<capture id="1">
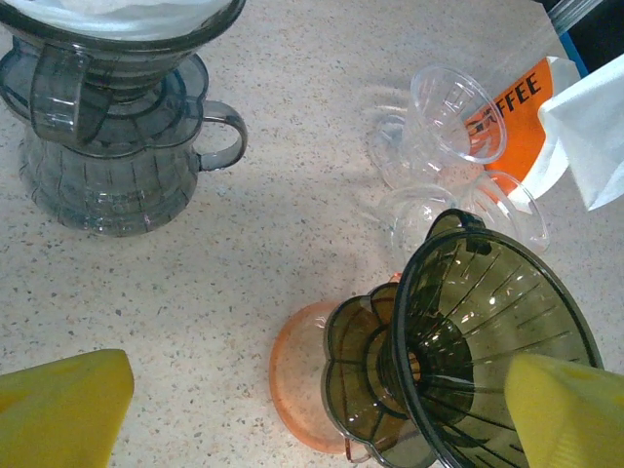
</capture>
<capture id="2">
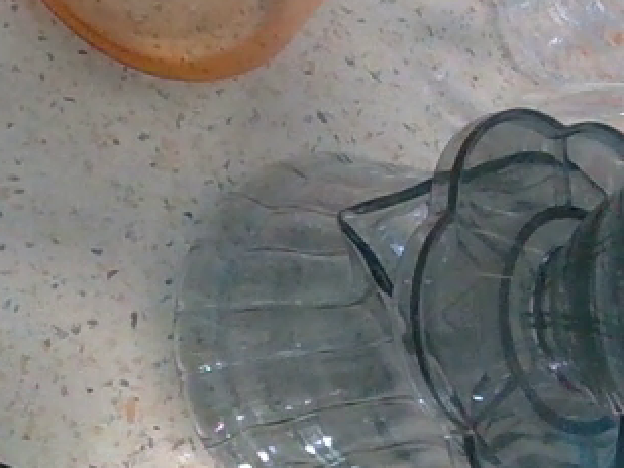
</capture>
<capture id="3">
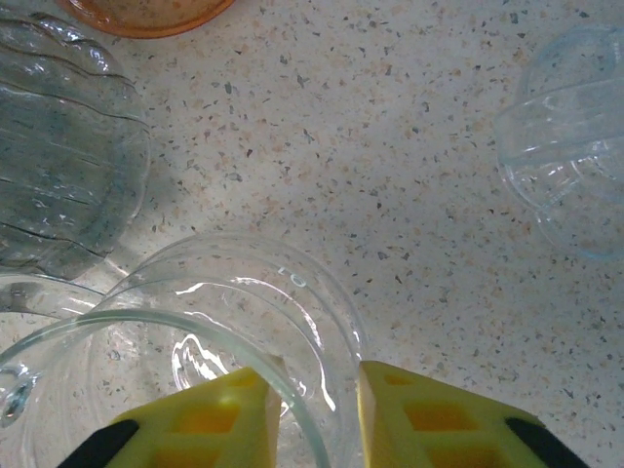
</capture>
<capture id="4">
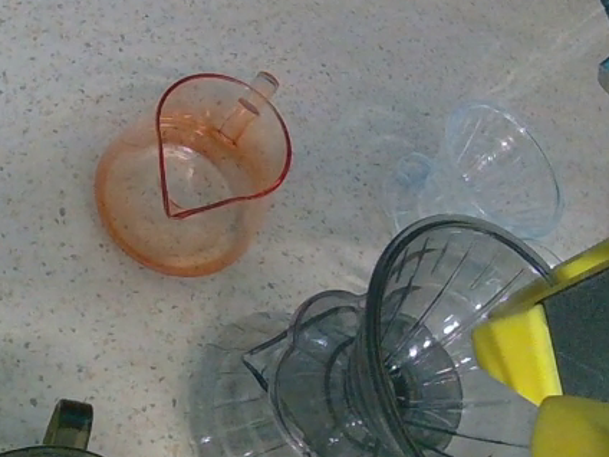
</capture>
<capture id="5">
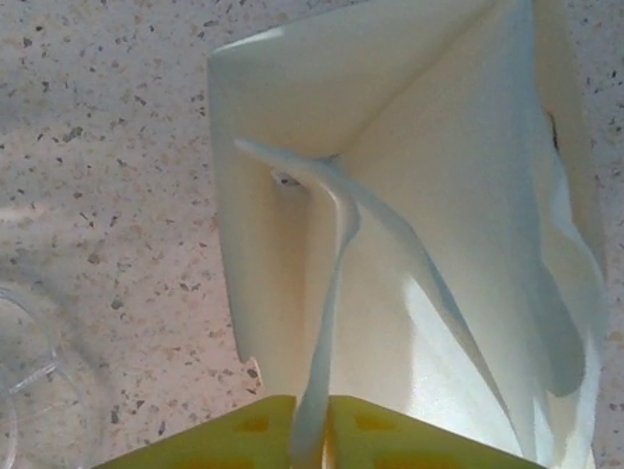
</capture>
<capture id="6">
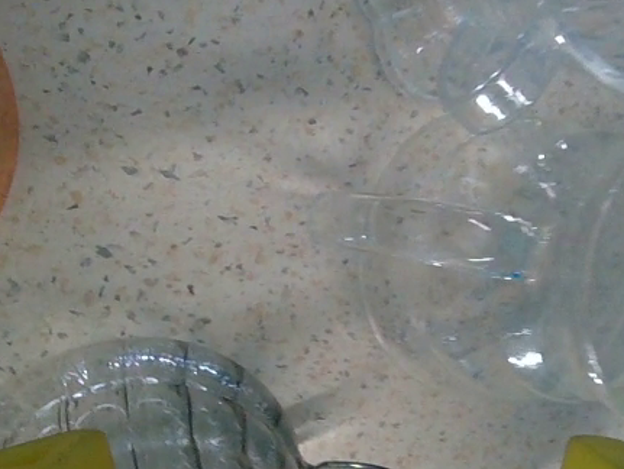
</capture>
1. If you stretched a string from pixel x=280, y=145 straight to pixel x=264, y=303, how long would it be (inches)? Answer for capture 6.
I'd say 2.1 inches.
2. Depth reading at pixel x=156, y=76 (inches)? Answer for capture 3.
Its depth is about 6.5 inches.
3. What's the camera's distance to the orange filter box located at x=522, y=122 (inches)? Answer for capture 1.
Close to 15.8 inches.
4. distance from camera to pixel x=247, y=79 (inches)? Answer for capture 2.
The camera is 10.1 inches from pixel x=247, y=79.
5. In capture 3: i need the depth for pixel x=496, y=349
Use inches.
Looks like 6.3 inches.
